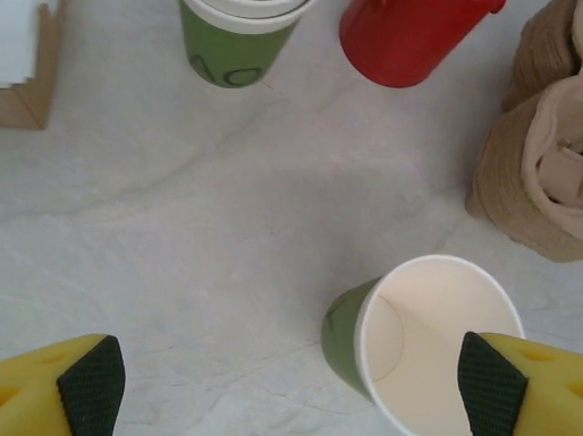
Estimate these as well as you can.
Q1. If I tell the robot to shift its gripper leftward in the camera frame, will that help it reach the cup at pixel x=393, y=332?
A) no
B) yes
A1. A)

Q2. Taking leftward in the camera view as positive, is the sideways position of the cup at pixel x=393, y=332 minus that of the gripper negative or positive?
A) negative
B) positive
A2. A)

